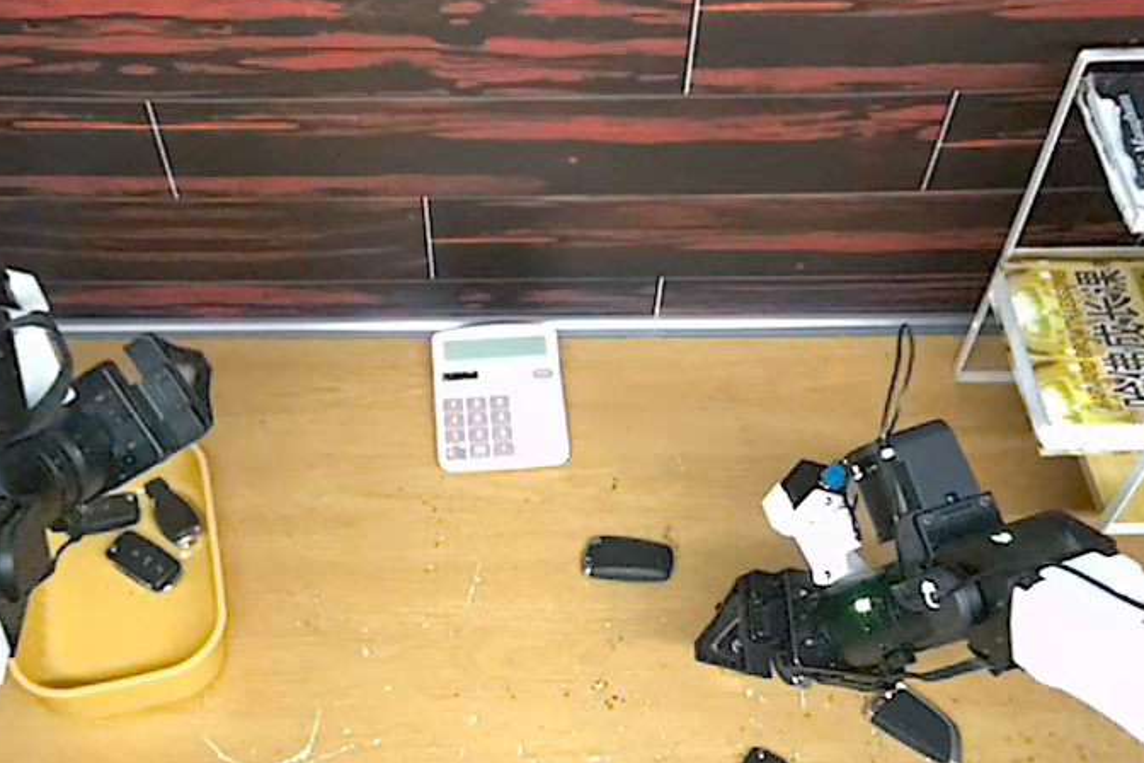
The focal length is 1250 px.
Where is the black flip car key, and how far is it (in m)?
(131, 557), 1.044 m
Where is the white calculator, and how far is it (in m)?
(497, 389), 1.161 m
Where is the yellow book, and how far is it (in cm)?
(1115, 343), 95.8 cm
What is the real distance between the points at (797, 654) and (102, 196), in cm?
74.9
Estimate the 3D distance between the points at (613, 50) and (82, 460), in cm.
55.8
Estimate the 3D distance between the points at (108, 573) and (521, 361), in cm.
41.6
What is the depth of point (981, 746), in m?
0.949
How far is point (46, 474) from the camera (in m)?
0.657
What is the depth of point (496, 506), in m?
1.108
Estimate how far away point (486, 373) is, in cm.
117.7
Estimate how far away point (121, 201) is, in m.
1.147
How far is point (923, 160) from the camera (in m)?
1.111
